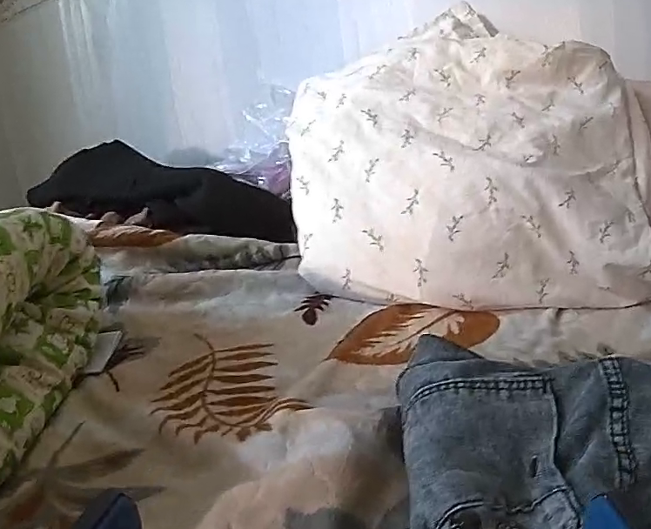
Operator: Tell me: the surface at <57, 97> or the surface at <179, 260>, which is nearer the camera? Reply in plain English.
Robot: The surface at <179, 260> is nearer the lens.
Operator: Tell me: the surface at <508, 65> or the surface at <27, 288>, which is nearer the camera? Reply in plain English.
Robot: The surface at <27, 288> is nearer the lens.
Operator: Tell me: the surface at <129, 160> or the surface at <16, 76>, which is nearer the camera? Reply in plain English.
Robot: The surface at <129, 160> is nearer the lens.
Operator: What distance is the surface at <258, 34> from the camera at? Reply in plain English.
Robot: Approximately 85.8 centimetres.
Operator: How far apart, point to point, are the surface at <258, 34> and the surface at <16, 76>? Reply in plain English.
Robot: Straight line: 58.1 centimetres.
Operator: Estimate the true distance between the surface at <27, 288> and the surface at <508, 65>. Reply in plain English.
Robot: Around 53.4 centimetres, point to point.
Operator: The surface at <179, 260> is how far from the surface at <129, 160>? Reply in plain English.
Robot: roughly 24.7 centimetres
